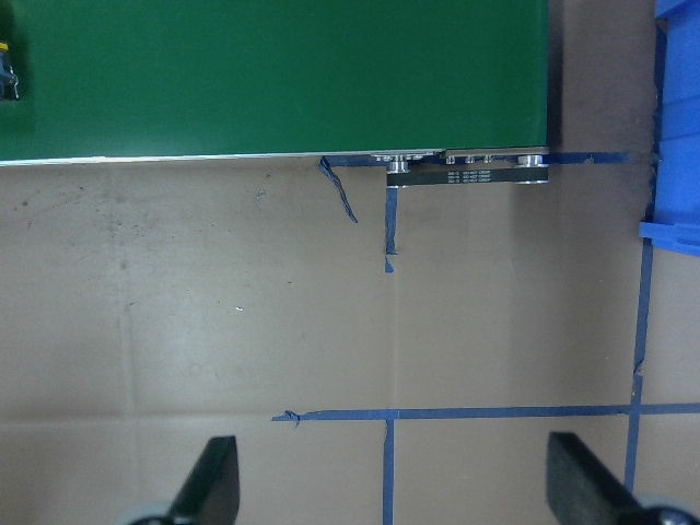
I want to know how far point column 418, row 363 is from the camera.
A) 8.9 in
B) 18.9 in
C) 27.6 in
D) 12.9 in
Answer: B) 18.9 in
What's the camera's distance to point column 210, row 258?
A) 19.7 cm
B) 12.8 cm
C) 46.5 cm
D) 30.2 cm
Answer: C) 46.5 cm
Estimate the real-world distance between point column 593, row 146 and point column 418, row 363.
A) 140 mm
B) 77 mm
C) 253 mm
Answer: C) 253 mm
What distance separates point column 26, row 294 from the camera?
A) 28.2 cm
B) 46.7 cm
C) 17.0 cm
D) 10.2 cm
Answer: B) 46.7 cm
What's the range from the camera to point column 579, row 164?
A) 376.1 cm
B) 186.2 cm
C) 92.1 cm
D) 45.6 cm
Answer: D) 45.6 cm
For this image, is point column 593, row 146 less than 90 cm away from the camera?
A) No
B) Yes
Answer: B) Yes
